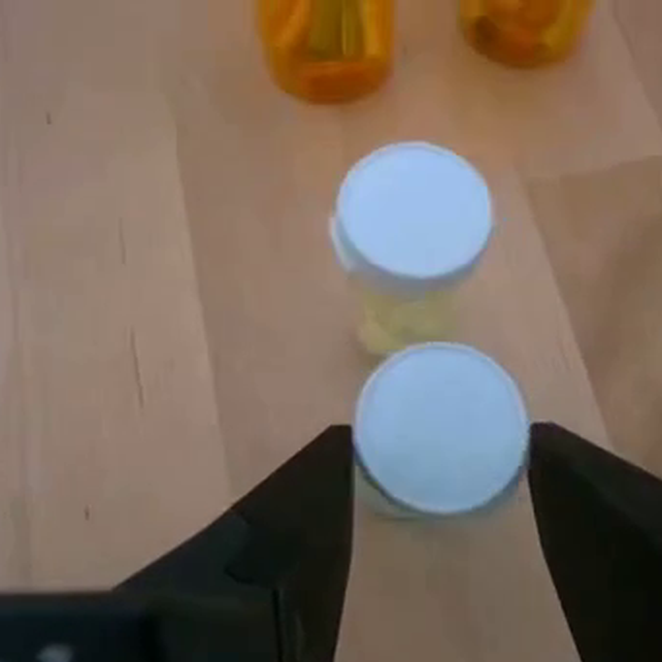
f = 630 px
How broad is the white cap at (414, 216)?
(1) 0.011 m
(2) 0.025 m
(3) 0.119 m
(4) 0.055 m
2

distance the orange bottle at (327, 37) and the small bottle at (525, 32)
(1) 0.056 m
(2) 0.035 m
1

In this image, which is closer: the small bottle at (525, 32) or the white cap at (414, 216)?
(1) the small bottle
(2) the white cap
2

